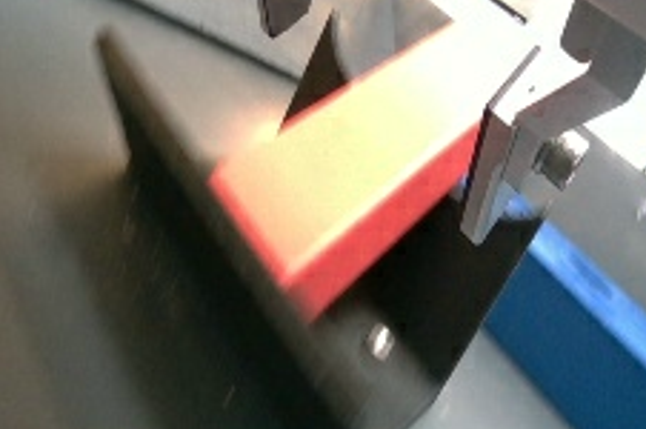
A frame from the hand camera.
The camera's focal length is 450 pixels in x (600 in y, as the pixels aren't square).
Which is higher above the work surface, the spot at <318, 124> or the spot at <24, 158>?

The spot at <318, 124>.

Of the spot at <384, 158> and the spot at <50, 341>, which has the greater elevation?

The spot at <384, 158>.

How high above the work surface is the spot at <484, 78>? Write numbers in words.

Nine centimetres.

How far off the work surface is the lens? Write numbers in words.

Eight centimetres.

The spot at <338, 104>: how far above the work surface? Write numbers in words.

Six centimetres.

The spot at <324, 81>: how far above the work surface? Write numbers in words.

Five centimetres.

